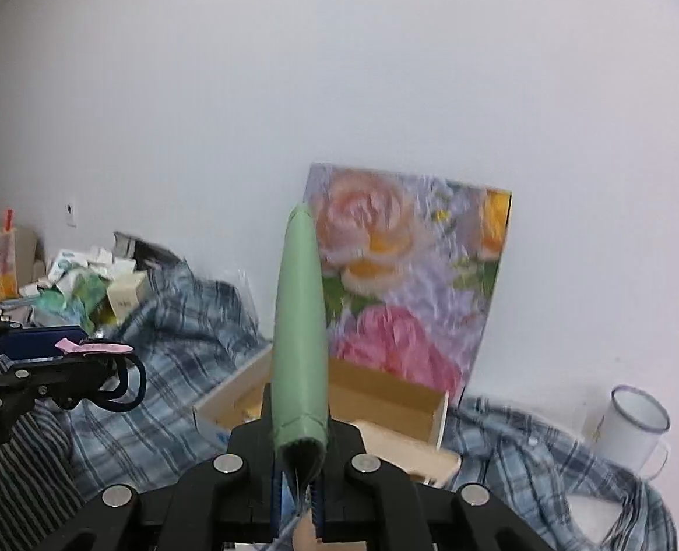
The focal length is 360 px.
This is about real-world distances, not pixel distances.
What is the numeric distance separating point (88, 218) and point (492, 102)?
1014 mm

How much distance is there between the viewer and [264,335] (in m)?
0.640

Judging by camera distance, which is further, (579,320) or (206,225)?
(206,225)

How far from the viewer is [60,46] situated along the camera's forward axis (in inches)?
31.07

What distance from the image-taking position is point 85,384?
0.143m

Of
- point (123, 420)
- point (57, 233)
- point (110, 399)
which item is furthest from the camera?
point (57, 233)

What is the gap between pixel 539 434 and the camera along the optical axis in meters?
0.360

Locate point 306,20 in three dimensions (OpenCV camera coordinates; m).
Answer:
(-0.037, -0.426, 0.486)

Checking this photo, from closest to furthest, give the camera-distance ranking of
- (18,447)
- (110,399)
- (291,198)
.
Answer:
1. (110,399)
2. (18,447)
3. (291,198)

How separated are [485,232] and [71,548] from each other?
0.464 metres

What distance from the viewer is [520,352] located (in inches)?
18.35

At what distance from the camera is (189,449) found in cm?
31.3

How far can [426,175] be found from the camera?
474 millimetres

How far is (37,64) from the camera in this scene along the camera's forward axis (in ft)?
2.912

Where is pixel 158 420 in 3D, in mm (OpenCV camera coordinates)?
(-206, 167, 350)

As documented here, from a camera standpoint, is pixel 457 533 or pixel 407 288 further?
pixel 407 288

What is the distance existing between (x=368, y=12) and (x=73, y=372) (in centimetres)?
58.1

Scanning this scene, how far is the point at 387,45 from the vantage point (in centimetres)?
45.0

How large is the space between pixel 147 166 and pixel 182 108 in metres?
0.164

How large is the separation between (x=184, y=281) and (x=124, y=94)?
0.549 m

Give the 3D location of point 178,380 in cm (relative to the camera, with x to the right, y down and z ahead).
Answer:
(-20.2, 13.3, 40.7)

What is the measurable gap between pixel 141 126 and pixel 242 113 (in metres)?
0.303

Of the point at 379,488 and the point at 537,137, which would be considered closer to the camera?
the point at 379,488
